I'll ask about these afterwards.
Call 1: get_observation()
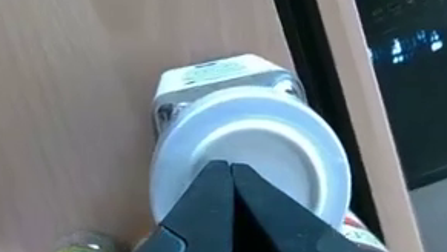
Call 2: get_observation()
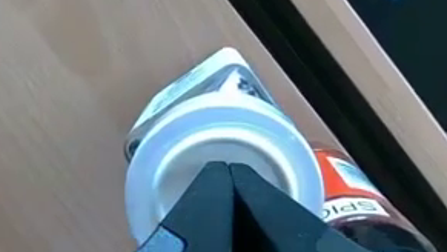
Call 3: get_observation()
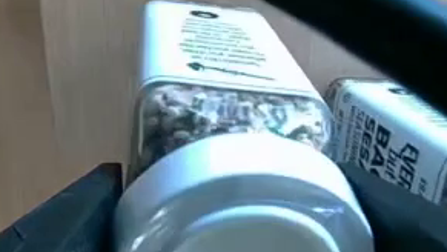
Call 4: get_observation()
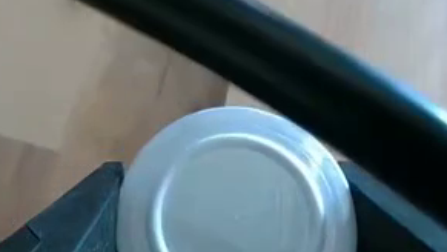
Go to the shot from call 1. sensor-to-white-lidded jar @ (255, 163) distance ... 4.4 in.
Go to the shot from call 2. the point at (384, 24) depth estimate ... 21.1 in.
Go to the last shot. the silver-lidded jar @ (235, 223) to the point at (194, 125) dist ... 0.8 in.
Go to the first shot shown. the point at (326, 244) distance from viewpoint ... 2.8 in.
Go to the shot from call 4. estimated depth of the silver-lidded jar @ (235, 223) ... 3.5 in.
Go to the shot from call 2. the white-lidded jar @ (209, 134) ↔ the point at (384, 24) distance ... 18.7 in.
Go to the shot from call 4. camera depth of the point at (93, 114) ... 10.9 in.
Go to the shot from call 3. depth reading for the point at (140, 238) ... 3.2 in.
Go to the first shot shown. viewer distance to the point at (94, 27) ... 7.8 in.
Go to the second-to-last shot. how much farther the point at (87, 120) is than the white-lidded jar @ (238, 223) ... 4.0 in.
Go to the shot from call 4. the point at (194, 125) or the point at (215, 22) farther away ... The point at (194, 125).
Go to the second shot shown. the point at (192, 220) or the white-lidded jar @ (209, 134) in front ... The point at (192, 220).
